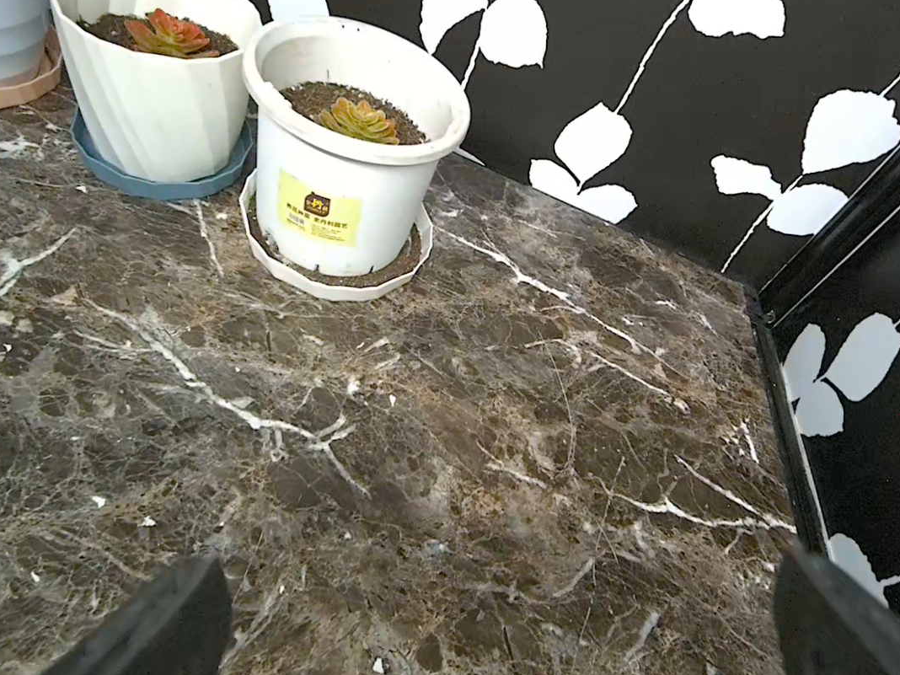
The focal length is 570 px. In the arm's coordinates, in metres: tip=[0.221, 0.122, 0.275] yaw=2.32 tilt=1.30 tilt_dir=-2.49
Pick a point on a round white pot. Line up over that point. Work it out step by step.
Round white pot: pixel (341, 189)
Going straight down, the gripper lands: below the image
Offset right in the image ≈ -0.059 m
Offset up in the image ≈ 0.290 m
Image right, in the arm's axes = (cos(yaw), sin(yaw)) = (cos(2.32), sin(2.32)) = (-0.681, 0.732)
Image up, in the arm's axes = (-sin(yaw), cos(yaw)) = (-0.732, -0.681)
Move = offset right × image right + offset up × image up = -0.059 × (-0.681, 0.732) + 0.290 × (-0.732, -0.681) = (-0.172, -0.241) m
New position = tip + move = (0.221, 0.122) + (-0.172, -0.241) = (0.049, -0.119) m
Length of the move = √((-0.172)² + (-0.241)²) = 0.296 m
Lined up to begin with (within 0.02 m)? 0.296 ≥ 0.02, so no
